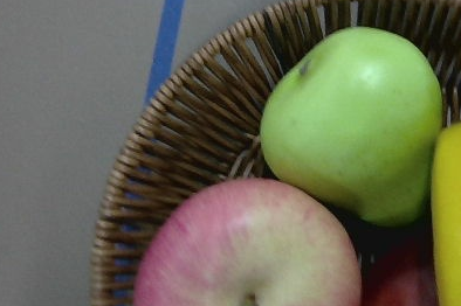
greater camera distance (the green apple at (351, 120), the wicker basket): the wicker basket
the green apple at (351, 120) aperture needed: 3 inches
